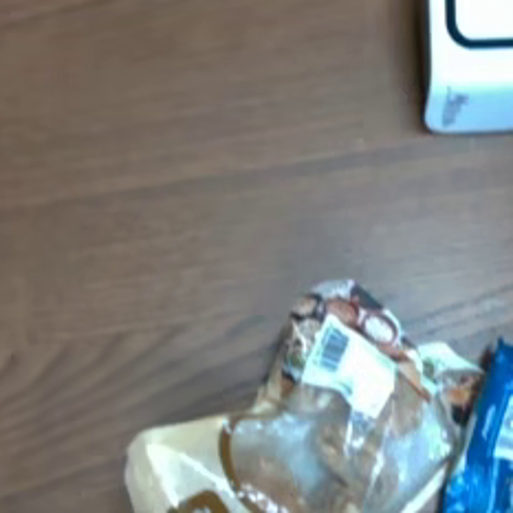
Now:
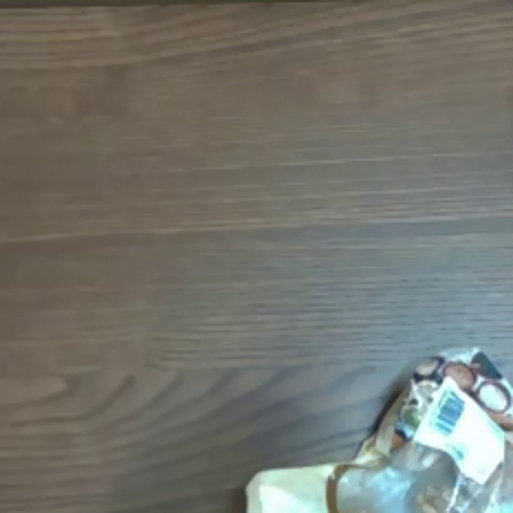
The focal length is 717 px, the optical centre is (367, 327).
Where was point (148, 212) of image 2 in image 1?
[14, 184]
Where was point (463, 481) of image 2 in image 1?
[355, 416]
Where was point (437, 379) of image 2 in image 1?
[318, 318]
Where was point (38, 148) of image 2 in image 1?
out of view
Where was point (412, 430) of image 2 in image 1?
[299, 371]
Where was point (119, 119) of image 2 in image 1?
out of view
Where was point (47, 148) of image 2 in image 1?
out of view
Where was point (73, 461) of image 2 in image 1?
out of view
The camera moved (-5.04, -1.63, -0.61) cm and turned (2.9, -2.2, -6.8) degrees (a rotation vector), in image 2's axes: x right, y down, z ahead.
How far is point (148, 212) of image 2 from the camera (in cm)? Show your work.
Same point in image 1: (14, 184)
Lens distortion: small
With the camera's turn undone = (14, 184) rotated by (-2.9, 2.2, 6.8) degrees = (67, 186)
Shift in x = 67 - 148 = -81 px
Pixels from centre = 67 - 367 = -300 px
Depth = (focal length * move right - pixels from centre * move ahead) / shift = (717 * (-5.04) - (-300) * (-0.61)) / (-81) = (-3613.68 - 183) / (-81) = -3796.68 / (-81) = 46.9 cm
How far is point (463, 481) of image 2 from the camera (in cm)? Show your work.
Same point in image 1: (355, 416)
Lens distortion: small
With the camera's turn undone = (355, 416) rotated by (-2.9, 2.2, 6.8) degrees = (370, 453)
Shift in x = 370 - 463 = -93 px
Pixels from centre = 370 - 367 = 3 px
Depth = (focal length * move right - pixels from centre * move ahead) / shift = (717 * (-5.04) - 3 * (-0.61)) / (-93) = (-3613.68 - (-1.83)) / (-93) = -3611.85 / (-93) = 38.8 cm
